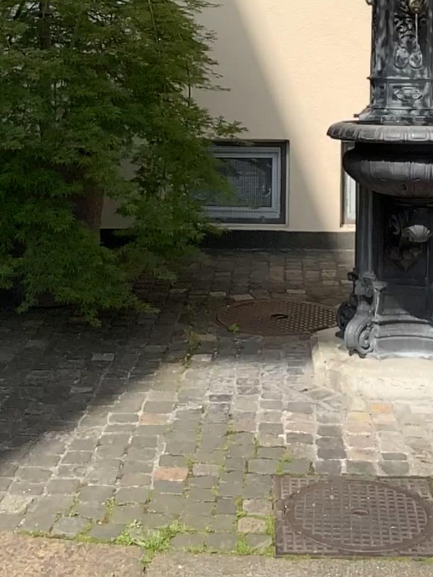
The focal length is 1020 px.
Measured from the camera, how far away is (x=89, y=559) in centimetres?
275

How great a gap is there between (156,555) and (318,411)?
1100mm

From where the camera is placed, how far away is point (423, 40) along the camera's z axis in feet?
12.6

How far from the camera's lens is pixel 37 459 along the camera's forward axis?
3.32 m

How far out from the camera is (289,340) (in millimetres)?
4581

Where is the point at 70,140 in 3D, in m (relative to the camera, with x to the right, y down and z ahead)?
(-0.62, -0.63, 4.31)

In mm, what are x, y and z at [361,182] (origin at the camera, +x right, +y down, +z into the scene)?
(511, -371, 3561)

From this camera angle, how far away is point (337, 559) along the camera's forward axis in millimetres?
2730

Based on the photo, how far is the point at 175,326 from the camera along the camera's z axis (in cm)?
479

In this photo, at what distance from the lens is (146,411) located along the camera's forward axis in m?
3.73

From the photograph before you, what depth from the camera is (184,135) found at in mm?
4619

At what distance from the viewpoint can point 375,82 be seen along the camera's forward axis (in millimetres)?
3864

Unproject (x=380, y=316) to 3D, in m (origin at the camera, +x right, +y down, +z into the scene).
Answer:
(0.65, 0.11, 4.05)
